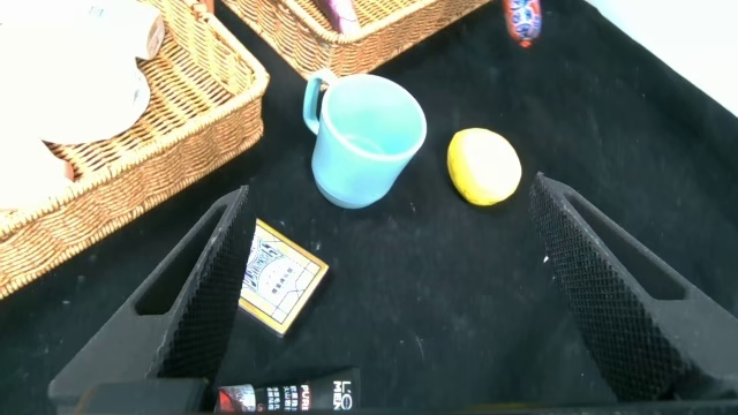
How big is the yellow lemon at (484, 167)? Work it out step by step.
Actual size ~ 7.3 cm
Edge pixels: (484, 129), (484, 205)
Apparent size = 205 - 129 = 76 px
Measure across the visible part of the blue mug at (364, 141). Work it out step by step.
Actual size ~ 11.0 cm
Edge pixels: (364, 74), (364, 206)
Apparent size = 206 - 74 = 132 px
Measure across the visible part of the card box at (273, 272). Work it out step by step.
Actual size ~ 6.0 cm
Edge pixels: (248, 312), (293, 244)
Apparent size = sqrt((293 - 248)**2 + (312 - 244)**2) = 82 px
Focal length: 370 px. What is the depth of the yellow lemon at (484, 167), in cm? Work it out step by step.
Depth = focal length * actual size / apparent size = 370 * 7.3 / 76 = 35.5 cm
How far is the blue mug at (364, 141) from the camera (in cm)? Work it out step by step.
Depth = focal length * actual size / apparent size = 370 * 11.0 / 132 = 30.8 cm
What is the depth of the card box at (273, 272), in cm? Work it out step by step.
Depth = focal length * actual size / apparent size = 370 * 6.0 / 82 = 27.1 cm
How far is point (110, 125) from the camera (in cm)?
29.5
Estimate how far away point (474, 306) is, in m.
0.322
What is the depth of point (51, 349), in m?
0.237
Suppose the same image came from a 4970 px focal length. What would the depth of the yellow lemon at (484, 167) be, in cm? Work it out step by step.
Depth = focal length * actual size / apparent size = 4970 * 7.3 / 76 = 477.4 cm
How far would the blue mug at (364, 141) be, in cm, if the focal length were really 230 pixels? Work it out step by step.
Depth = focal length * actual size / apparent size = 230 * 11.0 / 132 = 19.2 cm
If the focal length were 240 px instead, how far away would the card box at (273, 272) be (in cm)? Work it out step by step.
Depth = focal length * actual size / apparent size = 240 * 6.0 / 82 = 17.6 cm
